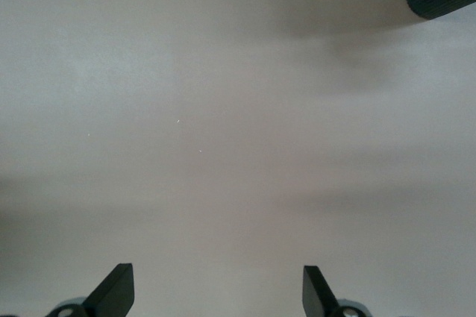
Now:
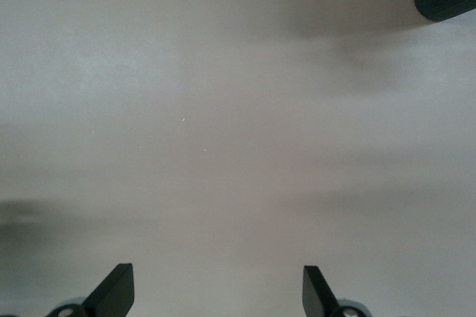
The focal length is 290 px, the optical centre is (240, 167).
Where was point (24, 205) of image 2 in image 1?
[21, 209]
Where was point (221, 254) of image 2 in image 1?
[218, 255]
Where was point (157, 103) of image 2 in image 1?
[152, 105]
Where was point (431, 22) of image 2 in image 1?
[424, 20]
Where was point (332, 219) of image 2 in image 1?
[329, 218]
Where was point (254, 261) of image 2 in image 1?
[252, 261]
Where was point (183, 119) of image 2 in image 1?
[178, 120]
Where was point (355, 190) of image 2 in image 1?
[352, 189]
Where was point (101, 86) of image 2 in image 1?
[95, 88]
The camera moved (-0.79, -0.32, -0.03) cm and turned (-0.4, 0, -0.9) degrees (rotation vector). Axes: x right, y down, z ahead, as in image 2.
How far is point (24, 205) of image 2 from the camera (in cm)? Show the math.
Same point in image 1: (21, 209)
Lens distortion: small
With the camera's turn undone = (21, 209) rotated by (0.4, 0, 0.9) degrees = (21, 203)
Disparity in x = 21 - 24 = -3 px, too small to triangulate
Depth by eye ≈ 57.8 cm
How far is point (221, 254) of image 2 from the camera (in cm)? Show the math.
Same point in image 1: (218, 255)
Lens distortion: small
With the camera's turn undone = (218, 255) rotated by (0.4, 0, 0.9) degrees = (217, 252)
Disparity in x = 217 - 221 = -4 px, too small to triangulate
Depth by eye ≈ 59.9 cm
